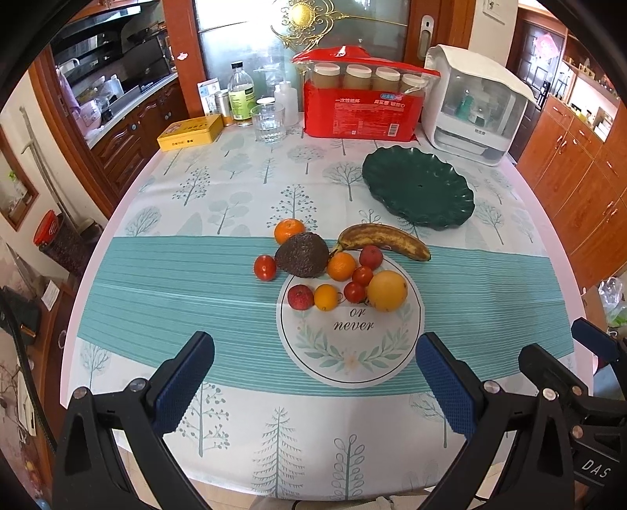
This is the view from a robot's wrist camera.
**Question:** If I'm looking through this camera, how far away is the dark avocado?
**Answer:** 12.0 inches.

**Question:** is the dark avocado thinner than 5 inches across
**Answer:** Yes.

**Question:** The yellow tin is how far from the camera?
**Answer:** 20.6 inches.

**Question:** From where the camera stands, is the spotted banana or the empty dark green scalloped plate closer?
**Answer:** The spotted banana.

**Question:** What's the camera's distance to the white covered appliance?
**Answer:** 15.7 inches.

